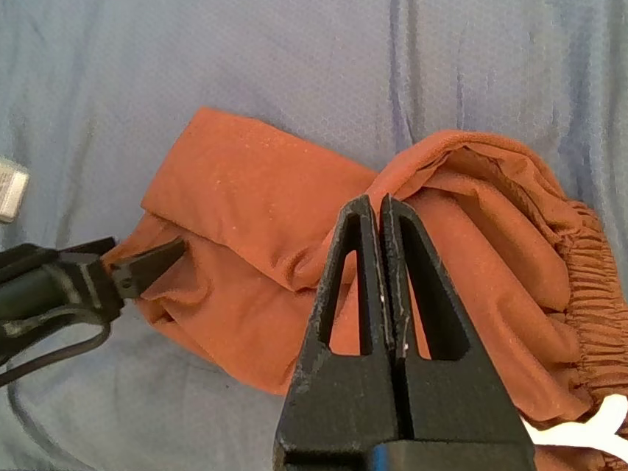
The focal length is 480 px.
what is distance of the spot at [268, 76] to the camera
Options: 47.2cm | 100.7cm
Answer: 47.2cm
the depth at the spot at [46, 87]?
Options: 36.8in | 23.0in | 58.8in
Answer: 23.0in
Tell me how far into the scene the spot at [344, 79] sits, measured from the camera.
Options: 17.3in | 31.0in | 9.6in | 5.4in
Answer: 17.3in
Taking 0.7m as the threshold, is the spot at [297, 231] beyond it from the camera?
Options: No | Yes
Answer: No
